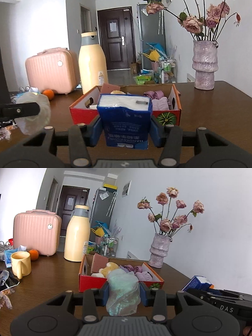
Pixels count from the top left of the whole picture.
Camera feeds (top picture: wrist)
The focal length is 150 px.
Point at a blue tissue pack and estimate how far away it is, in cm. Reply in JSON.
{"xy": [126, 122], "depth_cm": 12.3}
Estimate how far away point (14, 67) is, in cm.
305.5
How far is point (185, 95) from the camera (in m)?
0.63
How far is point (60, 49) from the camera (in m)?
0.75
